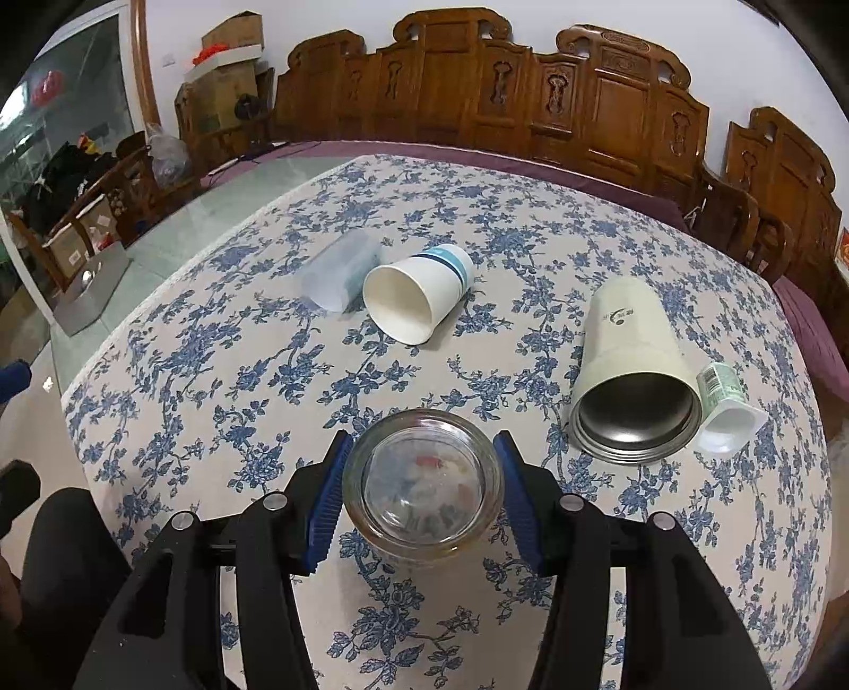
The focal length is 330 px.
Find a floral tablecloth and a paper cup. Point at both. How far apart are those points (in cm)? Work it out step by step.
Floral tablecloth: at (265, 371), depth ≈ 26.2 cm
Paper cup: at (418, 296), depth ≈ 24.5 cm
Difference in the image plane ≈ 14.7 cm
Depth difference = 26.2 - 24.5 = 1.7 cm
Distance = √(difference in the image plane² + depth difference²) = √(14.7² + 1.7²) = 14.8 cm
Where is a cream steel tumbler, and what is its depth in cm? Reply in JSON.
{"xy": [631, 382], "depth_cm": 20.7}
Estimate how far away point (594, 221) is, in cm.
44.8
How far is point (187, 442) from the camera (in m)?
0.215
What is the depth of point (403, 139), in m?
1.216
